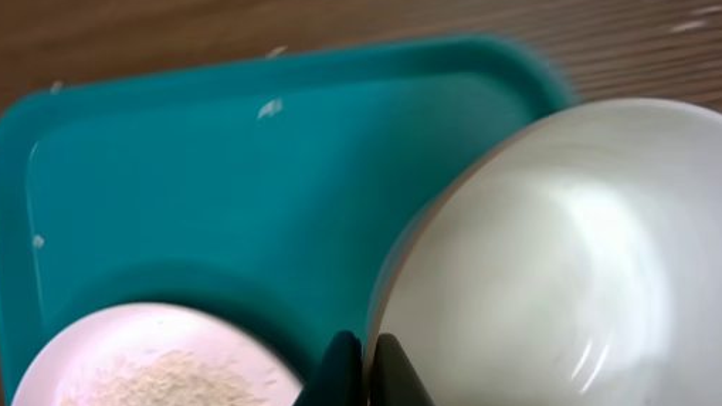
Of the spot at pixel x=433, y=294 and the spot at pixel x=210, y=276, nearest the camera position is the spot at pixel x=433, y=294.
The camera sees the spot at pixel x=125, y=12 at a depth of 0.238 m.
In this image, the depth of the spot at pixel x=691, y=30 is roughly 0.193 m.
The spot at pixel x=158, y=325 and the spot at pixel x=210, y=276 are 0.033 m apart.
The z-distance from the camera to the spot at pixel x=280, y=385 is 0.221 m.
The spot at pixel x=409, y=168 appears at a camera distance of 0.216 m.
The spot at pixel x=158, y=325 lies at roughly 0.226 m from the camera.
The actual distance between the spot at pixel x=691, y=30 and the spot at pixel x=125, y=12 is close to 0.271 m.
